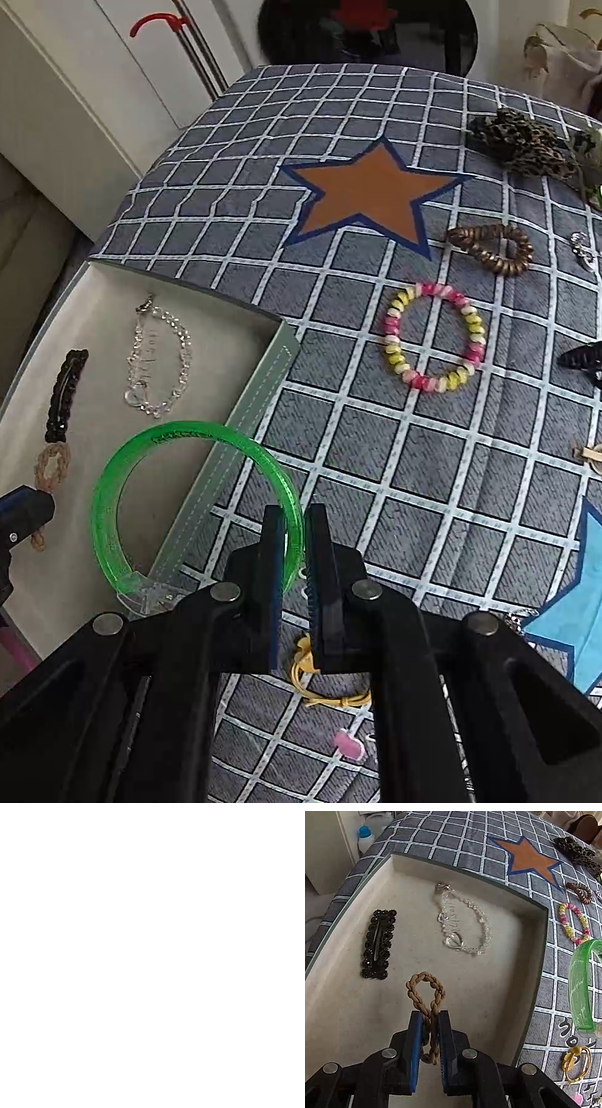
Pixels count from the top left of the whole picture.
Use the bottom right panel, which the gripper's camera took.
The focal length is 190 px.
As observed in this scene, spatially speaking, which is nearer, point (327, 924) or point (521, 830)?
point (327, 924)

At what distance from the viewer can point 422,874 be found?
0.228 metres

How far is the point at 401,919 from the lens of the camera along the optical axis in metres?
0.208

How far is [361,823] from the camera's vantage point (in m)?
0.729

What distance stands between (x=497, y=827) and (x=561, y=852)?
154 millimetres

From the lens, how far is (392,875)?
230mm

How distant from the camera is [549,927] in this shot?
242 mm

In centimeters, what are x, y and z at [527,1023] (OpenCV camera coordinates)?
(6.9, 5.7, 15.7)

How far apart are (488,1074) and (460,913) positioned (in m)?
0.184

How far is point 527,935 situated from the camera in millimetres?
225

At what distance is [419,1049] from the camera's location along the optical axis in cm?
8.8

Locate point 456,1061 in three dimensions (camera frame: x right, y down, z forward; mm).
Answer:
(2, 45, 76)

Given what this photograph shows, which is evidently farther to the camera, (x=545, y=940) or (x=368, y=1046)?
(x=545, y=940)

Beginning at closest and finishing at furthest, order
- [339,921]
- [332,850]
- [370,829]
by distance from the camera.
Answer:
[339,921], [332,850], [370,829]

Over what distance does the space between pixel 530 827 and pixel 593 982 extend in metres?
0.369

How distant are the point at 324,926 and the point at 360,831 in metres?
0.816

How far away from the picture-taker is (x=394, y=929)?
202 millimetres

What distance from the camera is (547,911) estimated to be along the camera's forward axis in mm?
205

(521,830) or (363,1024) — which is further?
(521,830)

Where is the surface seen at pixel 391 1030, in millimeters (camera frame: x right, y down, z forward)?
(-58, 67, 165)

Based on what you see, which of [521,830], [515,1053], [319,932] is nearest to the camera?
[515,1053]

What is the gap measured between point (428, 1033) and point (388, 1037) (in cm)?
6.4

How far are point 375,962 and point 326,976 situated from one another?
0.059 m
